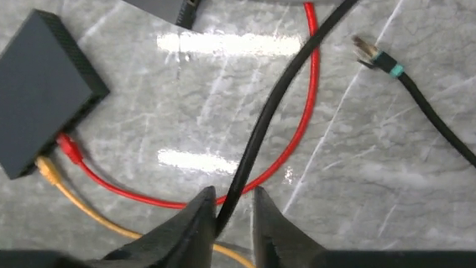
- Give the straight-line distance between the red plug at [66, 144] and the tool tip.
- 10.4 inches
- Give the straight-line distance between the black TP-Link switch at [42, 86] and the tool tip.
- 10.9 inches
